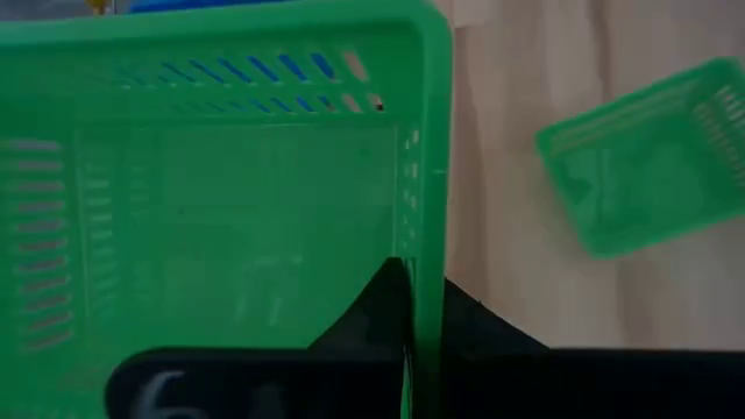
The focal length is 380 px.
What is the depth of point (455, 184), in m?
0.38
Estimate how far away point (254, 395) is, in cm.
3.5
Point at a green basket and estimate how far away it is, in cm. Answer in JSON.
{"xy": [645, 157], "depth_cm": 33.5}
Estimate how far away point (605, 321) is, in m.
0.32
